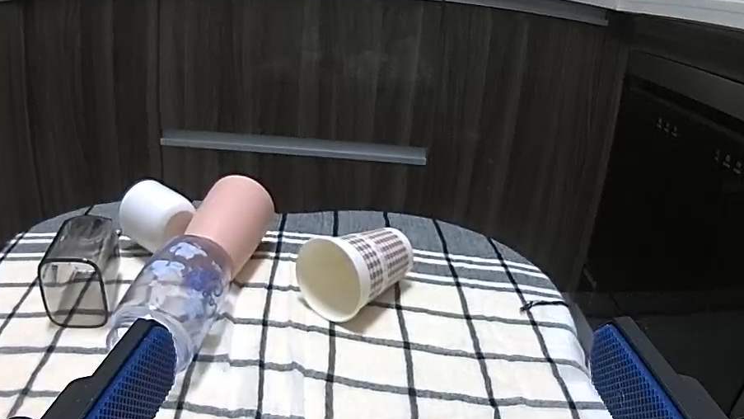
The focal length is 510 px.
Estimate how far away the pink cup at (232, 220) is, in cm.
48.8
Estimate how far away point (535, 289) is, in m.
0.48
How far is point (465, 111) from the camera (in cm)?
102.1
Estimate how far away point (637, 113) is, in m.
0.90
